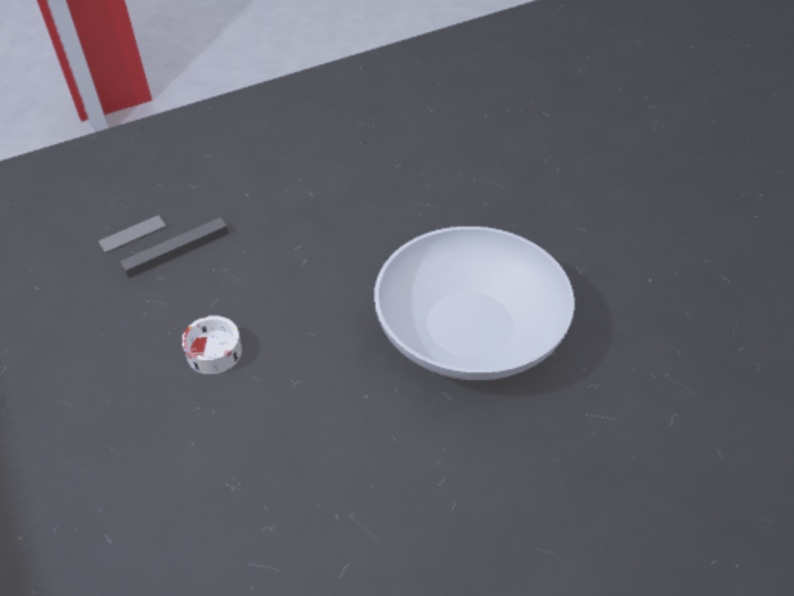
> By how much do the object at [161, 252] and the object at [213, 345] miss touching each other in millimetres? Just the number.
121
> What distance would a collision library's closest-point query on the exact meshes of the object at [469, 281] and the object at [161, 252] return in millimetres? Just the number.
210
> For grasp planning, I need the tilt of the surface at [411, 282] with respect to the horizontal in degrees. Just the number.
34
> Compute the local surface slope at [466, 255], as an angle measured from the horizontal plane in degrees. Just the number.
40
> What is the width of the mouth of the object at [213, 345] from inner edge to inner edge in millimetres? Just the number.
48
